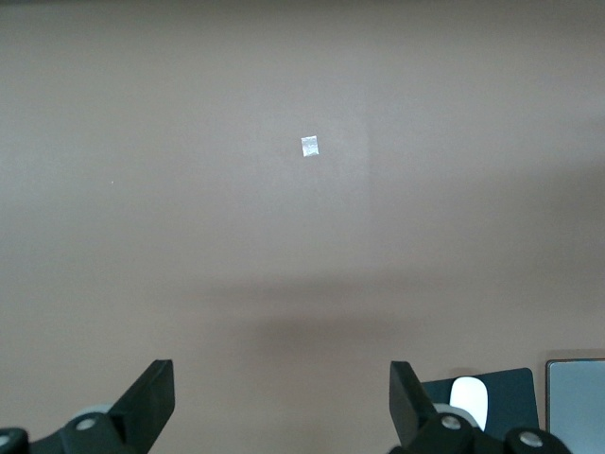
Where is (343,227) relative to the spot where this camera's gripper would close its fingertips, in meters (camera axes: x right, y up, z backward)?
(0.071, 0.068, -0.421)

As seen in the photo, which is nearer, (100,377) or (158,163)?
(158,163)

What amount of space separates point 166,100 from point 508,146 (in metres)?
0.538

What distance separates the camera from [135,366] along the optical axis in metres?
0.622

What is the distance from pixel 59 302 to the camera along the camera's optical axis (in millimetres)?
618

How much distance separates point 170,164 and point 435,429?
570mm

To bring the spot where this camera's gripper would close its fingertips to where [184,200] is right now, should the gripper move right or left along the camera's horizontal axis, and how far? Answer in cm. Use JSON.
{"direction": "left", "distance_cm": 18.4}

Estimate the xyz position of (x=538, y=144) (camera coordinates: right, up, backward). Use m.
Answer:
(0.359, 0.134, -0.560)

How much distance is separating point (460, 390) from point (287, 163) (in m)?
0.460

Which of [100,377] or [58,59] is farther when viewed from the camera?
[100,377]

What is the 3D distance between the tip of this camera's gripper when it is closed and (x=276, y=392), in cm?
50.1

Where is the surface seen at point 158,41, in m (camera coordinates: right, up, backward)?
(-0.229, 0.296, -0.566)

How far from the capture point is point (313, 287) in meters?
0.597

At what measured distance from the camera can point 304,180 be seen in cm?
58.0

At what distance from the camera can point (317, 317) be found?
602 millimetres

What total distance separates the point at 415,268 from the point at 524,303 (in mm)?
185

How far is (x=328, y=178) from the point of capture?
1.898 feet

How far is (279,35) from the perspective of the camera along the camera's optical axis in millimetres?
558

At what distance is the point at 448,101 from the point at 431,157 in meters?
0.088

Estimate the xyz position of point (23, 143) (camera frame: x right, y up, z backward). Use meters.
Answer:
(-0.460, 0.143, -0.592)

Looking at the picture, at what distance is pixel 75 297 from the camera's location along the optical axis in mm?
615

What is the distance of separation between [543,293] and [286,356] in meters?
0.428

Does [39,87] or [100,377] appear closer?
[39,87]

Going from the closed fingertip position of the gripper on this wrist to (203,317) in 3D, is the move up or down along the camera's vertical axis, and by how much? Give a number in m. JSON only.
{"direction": "down", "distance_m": 0.081}

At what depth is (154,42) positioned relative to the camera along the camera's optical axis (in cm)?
56.7
